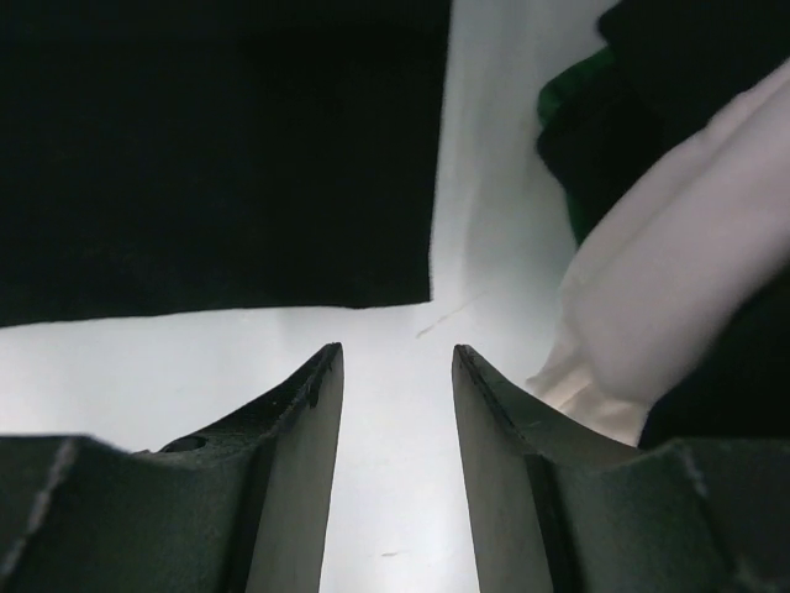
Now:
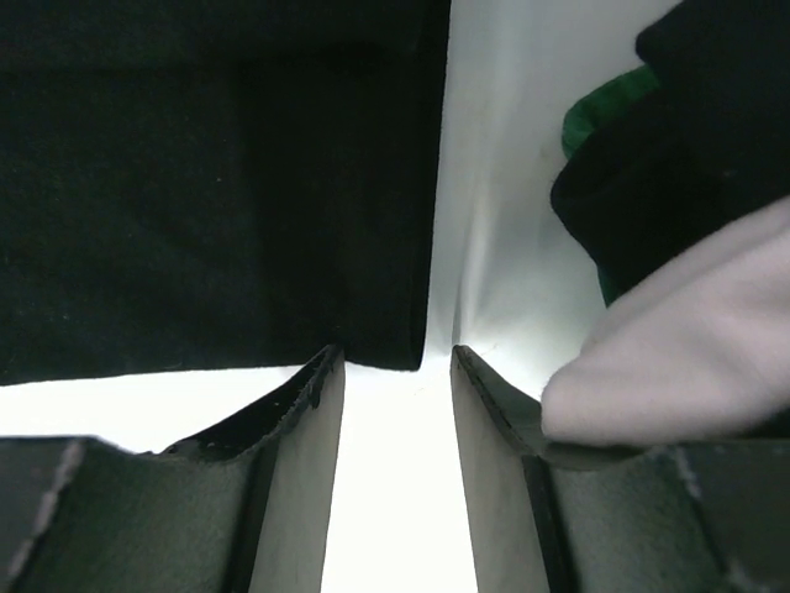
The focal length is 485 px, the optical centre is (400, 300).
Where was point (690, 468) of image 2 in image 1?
on the gripper
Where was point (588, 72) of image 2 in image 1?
[554, 59]
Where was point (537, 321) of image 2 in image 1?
[518, 266]
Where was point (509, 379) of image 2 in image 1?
[495, 319]
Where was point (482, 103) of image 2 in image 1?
[475, 81]
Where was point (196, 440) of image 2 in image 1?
on the gripper
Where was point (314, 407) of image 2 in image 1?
on the gripper
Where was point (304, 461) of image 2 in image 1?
on the gripper
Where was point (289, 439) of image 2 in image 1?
on the gripper
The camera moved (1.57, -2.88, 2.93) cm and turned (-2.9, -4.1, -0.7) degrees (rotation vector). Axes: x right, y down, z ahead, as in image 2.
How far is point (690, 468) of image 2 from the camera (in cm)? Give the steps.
In image 1: it moves with the camera, so can't triangulate
Depth ~ 3.3 cm
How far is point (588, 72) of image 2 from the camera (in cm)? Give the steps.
In image 1: (554, 59)
Lens distortion: small
With the camera's turn undone = (554, 59) rotated by (2.9, 4.1, 0.7) degrees = (601, 23)
Disparity in y = 23 - 72 = -49 px
Pixels from centre = 23 - 300 = -277 px
Depth = (focal length * move down - pixels from centre * move ahead) / disparity = (485 * (-2.88) - (-277) * 2.93) / (-49) = (-1396.8 - (-811.61)) / (-49) = -585.19 / (-49) = 11.9 cm
